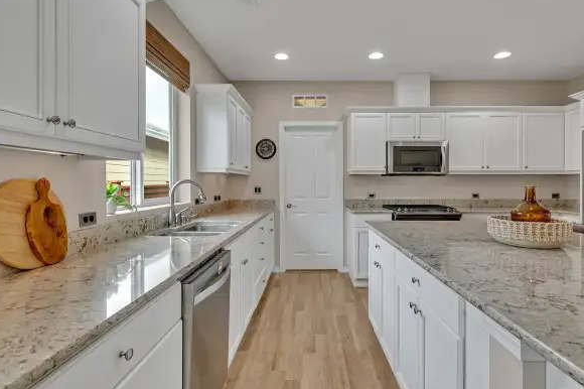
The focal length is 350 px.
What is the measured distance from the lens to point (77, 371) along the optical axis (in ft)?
2.46

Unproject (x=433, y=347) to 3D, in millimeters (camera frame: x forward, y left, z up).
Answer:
(1372, -560, -605)

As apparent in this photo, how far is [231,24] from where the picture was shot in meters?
3.17

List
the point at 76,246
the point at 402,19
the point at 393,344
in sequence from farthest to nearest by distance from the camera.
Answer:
the point at 402,19, the point at 393,344, the point at 76,246

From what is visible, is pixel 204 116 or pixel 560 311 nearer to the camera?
pixel 560 311

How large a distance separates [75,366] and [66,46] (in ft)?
3.38

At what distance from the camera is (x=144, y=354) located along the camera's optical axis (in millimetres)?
1074

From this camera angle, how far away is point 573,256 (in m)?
1.40

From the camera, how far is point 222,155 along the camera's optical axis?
11.4 feet

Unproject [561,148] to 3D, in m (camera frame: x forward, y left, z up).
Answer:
(4.40, -3.39, 0.57)

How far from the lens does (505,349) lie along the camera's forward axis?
34.6 inches

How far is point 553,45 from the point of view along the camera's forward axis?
3620mm

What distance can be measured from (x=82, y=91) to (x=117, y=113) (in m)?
0.23

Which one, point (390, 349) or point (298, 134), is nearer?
point (390, 349)

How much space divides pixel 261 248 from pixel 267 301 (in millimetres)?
612

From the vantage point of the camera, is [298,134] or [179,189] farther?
[298,134]

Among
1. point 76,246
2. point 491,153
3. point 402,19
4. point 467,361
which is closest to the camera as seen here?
point 467,361

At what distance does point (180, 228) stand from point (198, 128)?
4.14ft

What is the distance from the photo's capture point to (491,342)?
933mm

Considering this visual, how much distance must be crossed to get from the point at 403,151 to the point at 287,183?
5.27 feet

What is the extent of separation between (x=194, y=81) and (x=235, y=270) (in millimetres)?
2052

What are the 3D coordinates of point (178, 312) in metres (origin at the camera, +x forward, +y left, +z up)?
(1.36, 0.44, -0.46)

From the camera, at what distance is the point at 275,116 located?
4908mm
